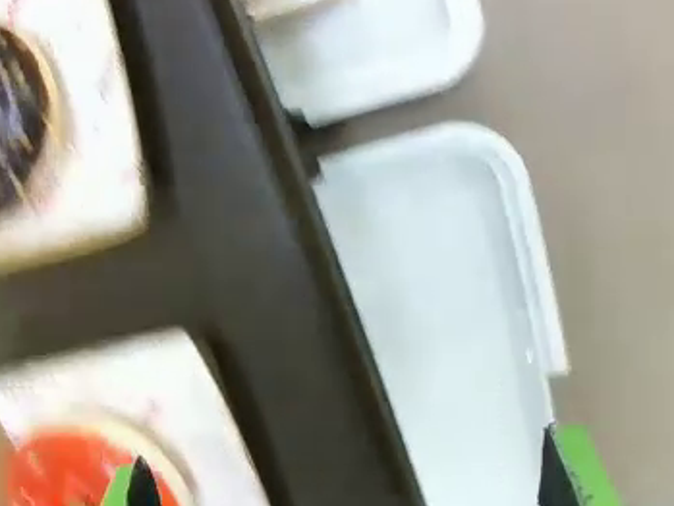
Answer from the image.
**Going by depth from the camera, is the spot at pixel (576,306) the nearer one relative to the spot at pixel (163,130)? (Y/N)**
N.

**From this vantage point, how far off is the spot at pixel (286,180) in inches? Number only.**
9.9

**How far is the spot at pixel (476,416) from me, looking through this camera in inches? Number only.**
19.3

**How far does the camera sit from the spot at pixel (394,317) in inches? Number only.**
19.0

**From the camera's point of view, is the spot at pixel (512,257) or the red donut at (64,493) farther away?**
spot at pixel (512,257)

